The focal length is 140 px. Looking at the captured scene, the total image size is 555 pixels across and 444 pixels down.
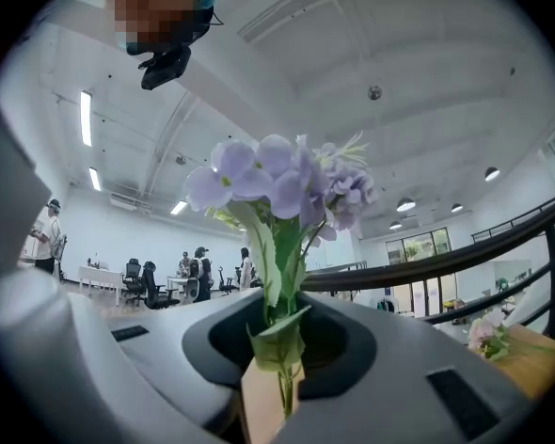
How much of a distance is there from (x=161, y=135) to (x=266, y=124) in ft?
8.470

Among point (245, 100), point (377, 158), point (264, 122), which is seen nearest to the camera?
point (245, 100)

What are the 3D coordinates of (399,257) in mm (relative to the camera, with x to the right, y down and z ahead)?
(4742, 1420, 4446)

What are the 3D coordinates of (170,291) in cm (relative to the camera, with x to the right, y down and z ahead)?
(-184.2, 119.1, 202.0)

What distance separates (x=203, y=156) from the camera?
3144 millimetres

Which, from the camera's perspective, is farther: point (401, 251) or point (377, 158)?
point (401, 251)

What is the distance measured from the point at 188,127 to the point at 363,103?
11.138ft

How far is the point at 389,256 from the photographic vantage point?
4.643 m

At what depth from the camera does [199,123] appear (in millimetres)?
2225

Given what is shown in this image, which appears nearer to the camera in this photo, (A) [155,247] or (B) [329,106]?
(B) [329,106]

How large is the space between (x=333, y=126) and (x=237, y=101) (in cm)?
248.6

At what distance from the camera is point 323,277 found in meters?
0.635

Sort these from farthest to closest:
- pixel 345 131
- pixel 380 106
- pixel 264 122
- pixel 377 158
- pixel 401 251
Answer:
1. pixel 401 251
2. pixel 377 158
3. pixel 345 131
4. pixel 380 106
5. pixel 264 122

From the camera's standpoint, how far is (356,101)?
1.908 m

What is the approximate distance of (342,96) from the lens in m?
1.856

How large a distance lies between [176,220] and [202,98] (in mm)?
5708

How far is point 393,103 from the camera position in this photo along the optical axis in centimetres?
177.4

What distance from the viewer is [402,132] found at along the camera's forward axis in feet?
7.651

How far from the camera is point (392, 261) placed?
4530 mm

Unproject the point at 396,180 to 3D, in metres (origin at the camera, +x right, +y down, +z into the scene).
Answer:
(4.165, -1.460, 3.976)

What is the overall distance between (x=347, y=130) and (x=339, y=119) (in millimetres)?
362

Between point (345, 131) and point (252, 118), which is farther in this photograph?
point (345, 131)

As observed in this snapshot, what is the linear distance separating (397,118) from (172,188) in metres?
6.628
